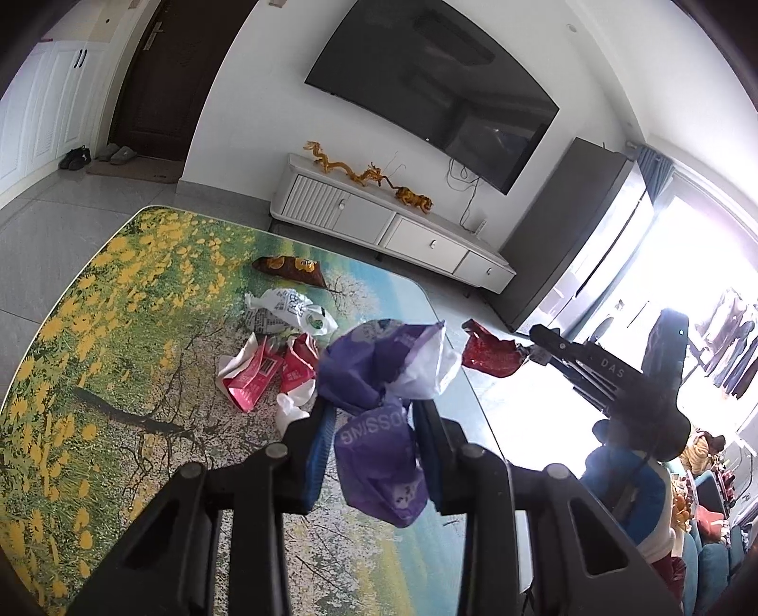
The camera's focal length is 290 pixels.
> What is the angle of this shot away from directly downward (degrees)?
60
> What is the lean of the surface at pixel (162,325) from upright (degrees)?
90
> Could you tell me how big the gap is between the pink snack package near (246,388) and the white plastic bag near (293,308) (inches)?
1.3
